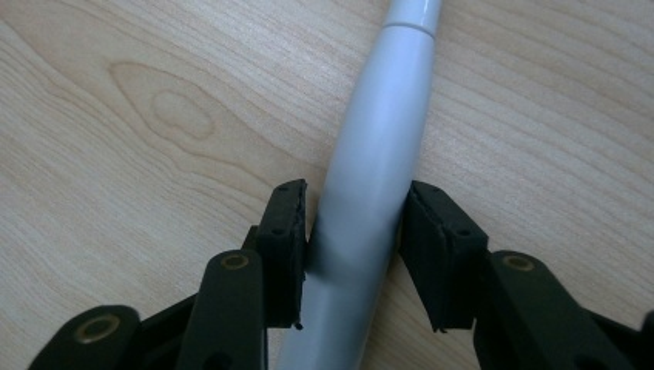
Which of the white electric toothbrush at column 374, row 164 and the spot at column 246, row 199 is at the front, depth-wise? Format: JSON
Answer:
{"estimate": "white electric toothbrush at column 374, row 164"}
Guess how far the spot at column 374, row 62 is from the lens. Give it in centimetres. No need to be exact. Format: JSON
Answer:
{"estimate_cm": 10}
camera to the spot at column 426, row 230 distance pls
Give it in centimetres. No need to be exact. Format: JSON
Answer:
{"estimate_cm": 8}
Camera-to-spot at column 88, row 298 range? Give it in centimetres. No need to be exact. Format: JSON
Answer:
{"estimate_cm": 12}
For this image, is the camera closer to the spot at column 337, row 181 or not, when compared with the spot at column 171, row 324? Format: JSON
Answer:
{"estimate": false}
